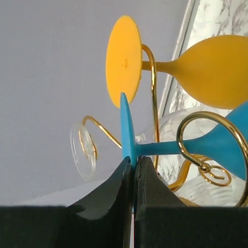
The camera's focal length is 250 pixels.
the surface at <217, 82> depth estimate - 225 millimeters
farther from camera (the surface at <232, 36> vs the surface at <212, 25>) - The surface at <212, 25>
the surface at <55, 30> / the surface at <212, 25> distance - 327 millimeters
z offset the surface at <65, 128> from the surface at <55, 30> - 130 millimeters
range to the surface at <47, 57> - 525 millimeters
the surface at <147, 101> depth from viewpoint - 710 millimeters
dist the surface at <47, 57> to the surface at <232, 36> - 390 millimeters
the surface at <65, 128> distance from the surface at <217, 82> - 472 millimeters
